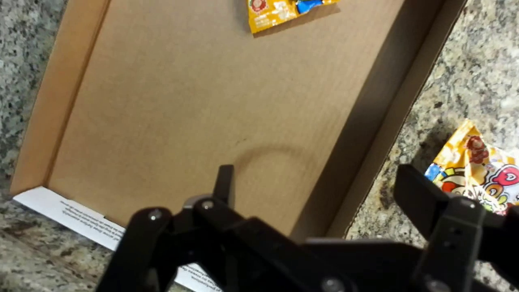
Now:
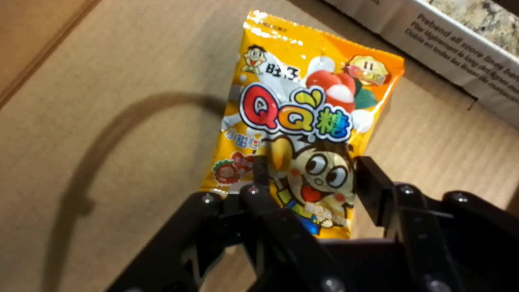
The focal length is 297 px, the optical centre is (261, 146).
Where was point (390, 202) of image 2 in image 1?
on the gripper
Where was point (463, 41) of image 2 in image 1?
out of view
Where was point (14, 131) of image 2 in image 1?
[120, 16]
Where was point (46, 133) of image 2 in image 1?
[136, 13]
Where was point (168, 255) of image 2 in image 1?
on the gripper
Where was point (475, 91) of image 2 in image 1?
out of view
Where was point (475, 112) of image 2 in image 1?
out of view
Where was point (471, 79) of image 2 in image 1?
out of view
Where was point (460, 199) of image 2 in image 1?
on the gripper
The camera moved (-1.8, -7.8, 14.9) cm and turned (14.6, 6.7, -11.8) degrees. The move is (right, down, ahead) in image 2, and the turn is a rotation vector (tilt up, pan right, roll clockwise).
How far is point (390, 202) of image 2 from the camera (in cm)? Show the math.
In image 1: it moves with the camera, so can't triangulate
Depth ≈ 12.7 cm
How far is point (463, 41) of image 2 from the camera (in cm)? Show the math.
In image 1: out of view, so can't triangulate
Depth ≈ 15.4 cm
